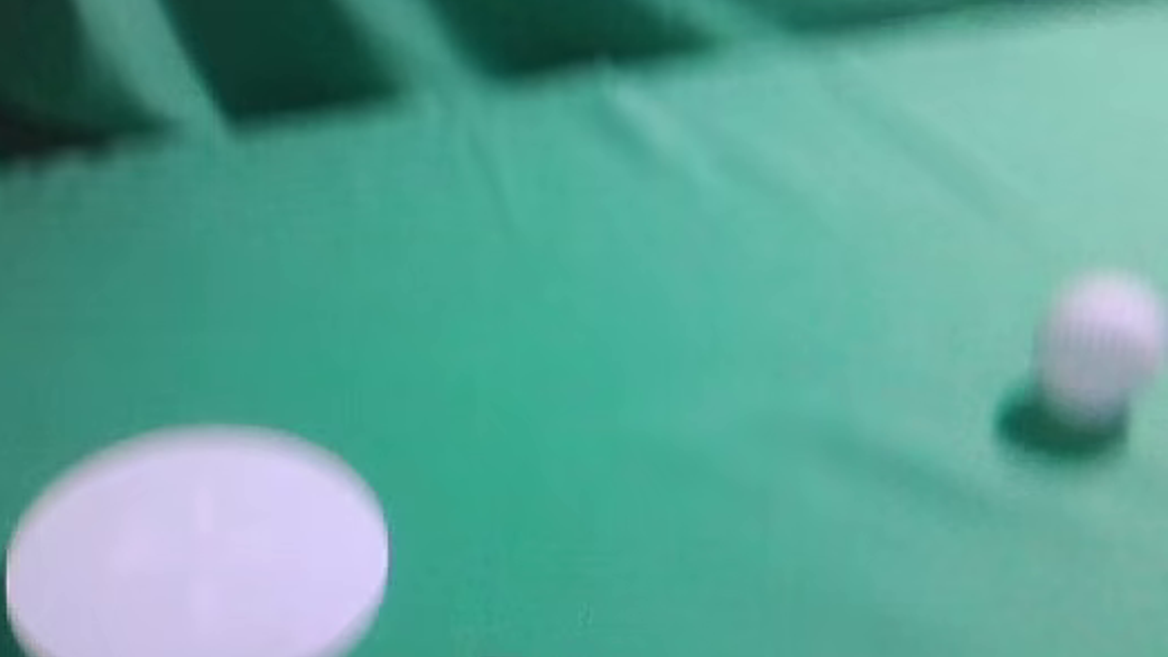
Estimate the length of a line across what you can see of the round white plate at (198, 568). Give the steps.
True size ~ 11.9 cm
Edge pixels: (7, 570), (386, 570)
Apparent size = 386 - 7 = 379 px
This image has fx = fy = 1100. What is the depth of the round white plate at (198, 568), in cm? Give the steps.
Distance from the camera = focal length * true size / apparent size = 1100 * 11.9 / 379 = 34.5 cm
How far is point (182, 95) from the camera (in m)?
0.67
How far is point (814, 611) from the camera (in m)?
0.33
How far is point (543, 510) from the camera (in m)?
0.38
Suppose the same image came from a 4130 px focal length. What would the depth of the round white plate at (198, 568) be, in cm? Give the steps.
Distance from the camera = focal length * true size / apparent size = 4130 * 11.9 / 379 = 129.7 cm
